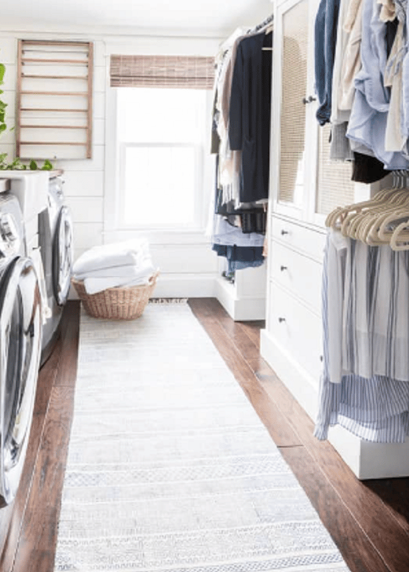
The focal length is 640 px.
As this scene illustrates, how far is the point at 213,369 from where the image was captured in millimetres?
3246

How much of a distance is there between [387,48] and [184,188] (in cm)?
355

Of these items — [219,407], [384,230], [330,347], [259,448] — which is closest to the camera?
[384,230]

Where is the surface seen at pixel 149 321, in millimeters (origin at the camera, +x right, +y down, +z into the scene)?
(-368, 237, 4282)

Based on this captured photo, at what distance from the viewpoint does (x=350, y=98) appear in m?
1.78

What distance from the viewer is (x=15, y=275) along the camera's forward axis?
1.38m

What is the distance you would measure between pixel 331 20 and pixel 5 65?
330 cm

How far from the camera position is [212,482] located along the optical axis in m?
2.05

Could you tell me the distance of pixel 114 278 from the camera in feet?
13.6

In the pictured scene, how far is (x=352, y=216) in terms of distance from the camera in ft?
5.86

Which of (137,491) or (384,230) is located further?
(137,491)

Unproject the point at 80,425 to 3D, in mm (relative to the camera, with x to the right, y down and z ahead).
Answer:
(-485, 548, 2484)

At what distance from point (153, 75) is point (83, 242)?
1.37 metres

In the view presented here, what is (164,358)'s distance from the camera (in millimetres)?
3419

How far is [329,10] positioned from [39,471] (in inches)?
69.4

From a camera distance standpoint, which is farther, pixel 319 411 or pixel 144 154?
pixel 144 154

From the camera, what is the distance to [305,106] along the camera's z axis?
2788 mm

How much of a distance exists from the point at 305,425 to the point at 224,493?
67cm

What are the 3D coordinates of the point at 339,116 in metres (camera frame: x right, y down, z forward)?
(0.39, -0.49, 1.89)

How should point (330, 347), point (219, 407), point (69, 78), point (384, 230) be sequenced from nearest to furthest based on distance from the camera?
point (384, 230) < point (330, 347) < point (219, 407) < point (69, 78)

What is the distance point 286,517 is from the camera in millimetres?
1843

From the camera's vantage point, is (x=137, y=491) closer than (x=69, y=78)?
Yes

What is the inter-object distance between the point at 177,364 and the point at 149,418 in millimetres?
762
